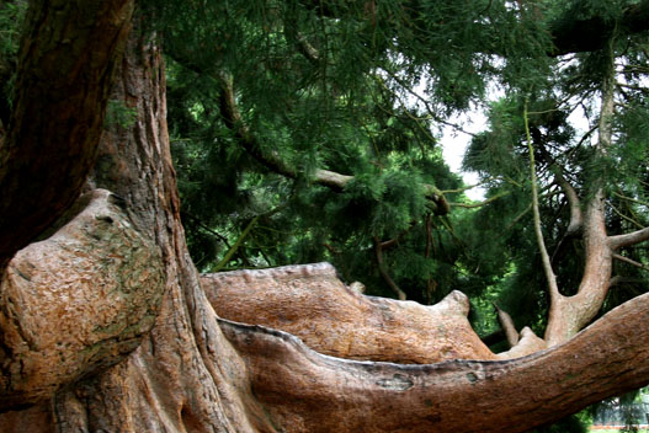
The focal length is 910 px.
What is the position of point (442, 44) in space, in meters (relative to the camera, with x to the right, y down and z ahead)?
(0.53, -0.76, 4.05)

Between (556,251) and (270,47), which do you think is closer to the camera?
(270,47)

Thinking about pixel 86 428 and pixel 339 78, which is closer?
pixel 339 78

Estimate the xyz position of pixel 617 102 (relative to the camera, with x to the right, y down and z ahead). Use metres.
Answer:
(1.87, -0.73, 5.68)

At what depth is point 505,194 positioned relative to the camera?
8.04 m

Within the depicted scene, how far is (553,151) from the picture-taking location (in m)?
7.43

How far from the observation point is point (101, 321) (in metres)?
3.96

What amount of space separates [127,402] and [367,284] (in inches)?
181

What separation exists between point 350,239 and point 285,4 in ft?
17.6

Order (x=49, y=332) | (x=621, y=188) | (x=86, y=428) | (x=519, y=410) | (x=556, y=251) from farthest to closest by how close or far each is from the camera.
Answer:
1. (x=556, y=251)
2. (x=621, y=188)
3. (x=519, y=410)
4. (x=86, y=428)
5. (x=49, y=332)

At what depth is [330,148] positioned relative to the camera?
5191 millimetres

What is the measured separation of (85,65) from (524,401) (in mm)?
4089

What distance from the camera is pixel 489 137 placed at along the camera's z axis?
5.79m

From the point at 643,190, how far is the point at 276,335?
140 inches

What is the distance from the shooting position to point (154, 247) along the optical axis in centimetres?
447

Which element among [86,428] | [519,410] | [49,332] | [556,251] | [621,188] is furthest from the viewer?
[556,251]

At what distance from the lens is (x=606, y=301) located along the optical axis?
9039 mm

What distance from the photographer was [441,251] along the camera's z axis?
9.28 meters

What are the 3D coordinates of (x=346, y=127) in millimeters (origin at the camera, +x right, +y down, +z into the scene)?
(106, -407, 4204)

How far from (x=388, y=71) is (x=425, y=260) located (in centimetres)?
496

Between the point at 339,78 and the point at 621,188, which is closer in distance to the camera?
the point at 339,78

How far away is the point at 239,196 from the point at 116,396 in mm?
3998

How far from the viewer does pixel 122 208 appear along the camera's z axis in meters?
4.71
